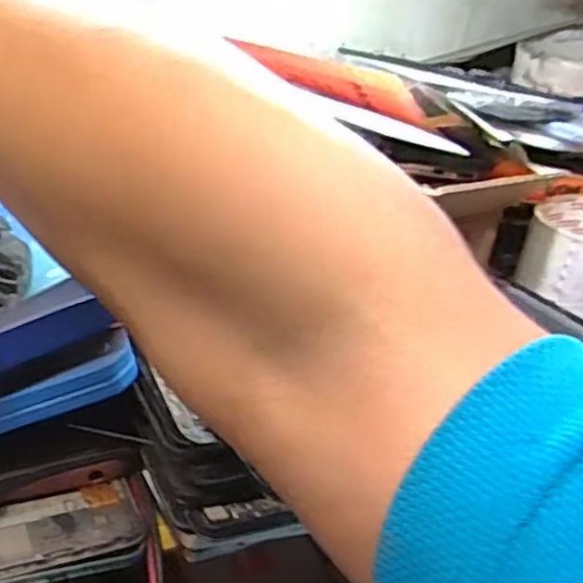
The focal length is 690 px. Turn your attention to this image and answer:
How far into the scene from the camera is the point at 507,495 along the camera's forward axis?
0.115 m

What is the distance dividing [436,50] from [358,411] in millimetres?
553

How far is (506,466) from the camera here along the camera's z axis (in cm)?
11.7

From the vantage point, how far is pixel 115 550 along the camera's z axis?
252mm

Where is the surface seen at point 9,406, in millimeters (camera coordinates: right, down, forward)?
(-103, 42, 235)

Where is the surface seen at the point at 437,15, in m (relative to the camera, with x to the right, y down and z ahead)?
(0.106, -0.205, 0.628)

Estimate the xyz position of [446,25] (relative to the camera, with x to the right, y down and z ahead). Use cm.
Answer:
(11.4, -19.9, 63.4)

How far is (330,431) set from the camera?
134mm

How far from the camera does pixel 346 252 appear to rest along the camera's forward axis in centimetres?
13.8

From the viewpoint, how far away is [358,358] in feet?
0.439

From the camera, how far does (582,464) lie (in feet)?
0.385

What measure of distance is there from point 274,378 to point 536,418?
50mm

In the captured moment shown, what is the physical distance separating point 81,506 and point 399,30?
18.72 inches

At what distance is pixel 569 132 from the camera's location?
1.476 ft

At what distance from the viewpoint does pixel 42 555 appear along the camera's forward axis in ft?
0.791
